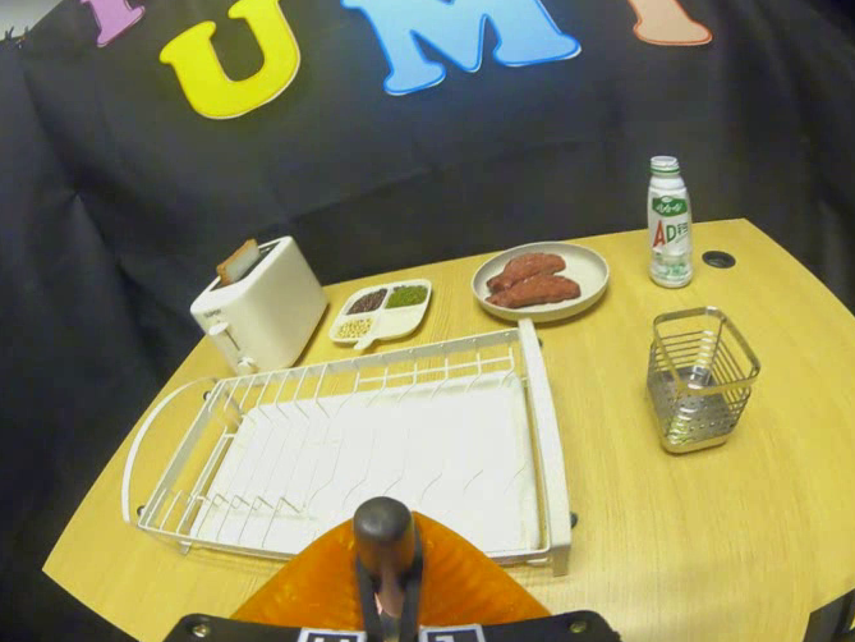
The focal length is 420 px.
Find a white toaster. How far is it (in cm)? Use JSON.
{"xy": [258, 315], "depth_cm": 54.8}
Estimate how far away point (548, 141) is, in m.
0.580
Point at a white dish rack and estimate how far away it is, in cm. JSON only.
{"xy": [417, 423], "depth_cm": 42.0}
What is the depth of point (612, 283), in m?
0.517
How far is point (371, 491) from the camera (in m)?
0.366
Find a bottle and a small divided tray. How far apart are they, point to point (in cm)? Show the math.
Bottle: at (667, 191), depth: about 38.0 cm
Small divided tray: at (372, 325), depth: about 60.2 cm
Gap across the image: about 39.2 cm
Depth gap = 60.2 - 38.0 = 22.2 cm
Straight-line distance = sqrt(gap across the image^2 + depth gap^2) = sqrt(39.2^2 + 22.2^2) = 45.0 cm
